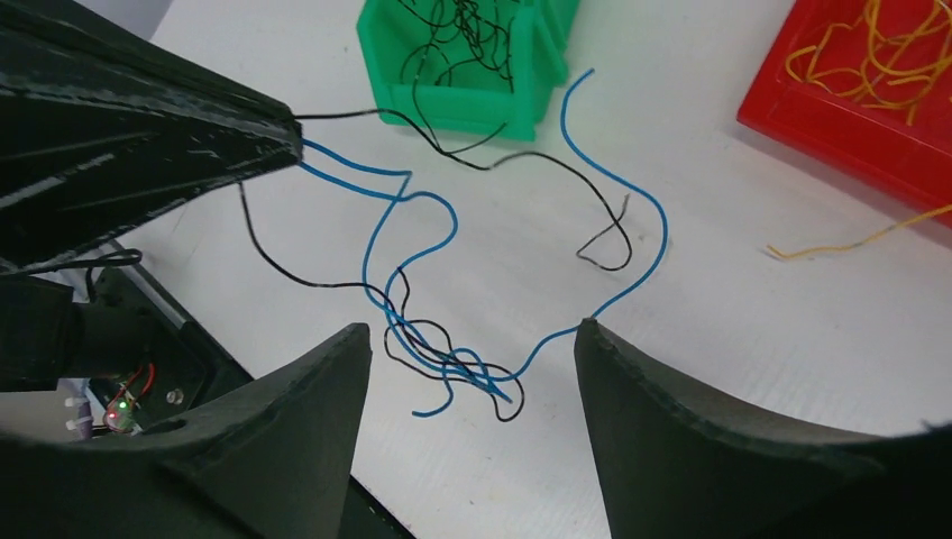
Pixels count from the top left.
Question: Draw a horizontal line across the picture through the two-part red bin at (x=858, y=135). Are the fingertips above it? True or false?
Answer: False.

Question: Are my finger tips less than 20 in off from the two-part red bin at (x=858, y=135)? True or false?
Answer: True.

